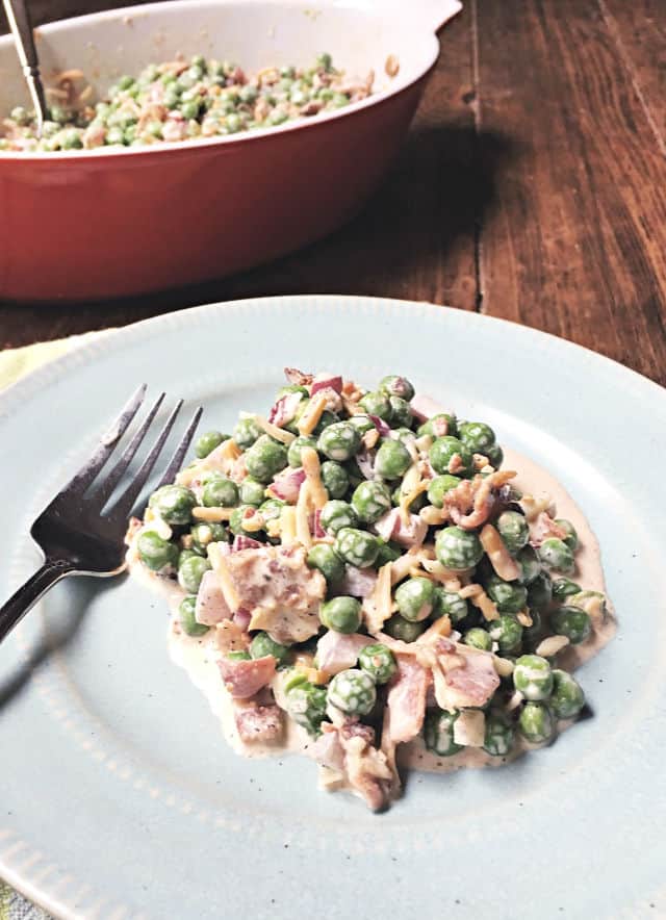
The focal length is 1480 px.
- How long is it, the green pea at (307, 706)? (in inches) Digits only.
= 0.5
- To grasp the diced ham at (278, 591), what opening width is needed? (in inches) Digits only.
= 1.0
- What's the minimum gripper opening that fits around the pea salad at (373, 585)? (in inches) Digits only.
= 4.2
